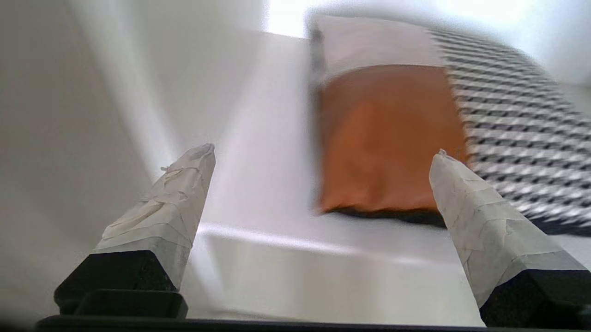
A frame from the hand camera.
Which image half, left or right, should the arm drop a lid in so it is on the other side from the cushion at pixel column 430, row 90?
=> Left
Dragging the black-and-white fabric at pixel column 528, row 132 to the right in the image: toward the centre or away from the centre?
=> Away from the centre
